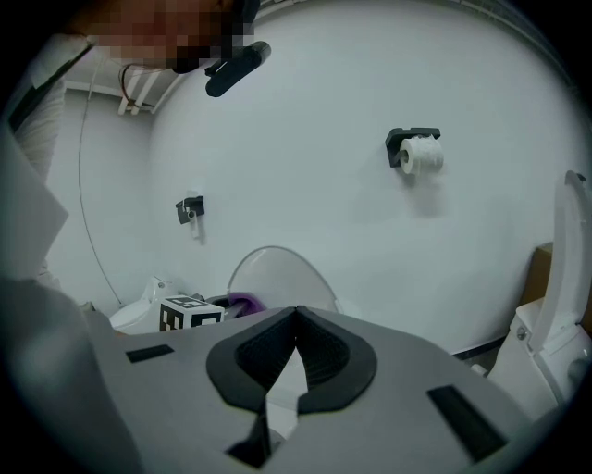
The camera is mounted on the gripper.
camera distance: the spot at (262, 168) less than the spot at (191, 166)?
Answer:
yes
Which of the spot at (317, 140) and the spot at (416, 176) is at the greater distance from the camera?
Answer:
the spot at (317, 140)
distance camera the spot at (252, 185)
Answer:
58.2 cm
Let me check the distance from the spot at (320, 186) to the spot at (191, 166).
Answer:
84.9 cm
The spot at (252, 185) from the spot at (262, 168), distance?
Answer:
8.4 cm
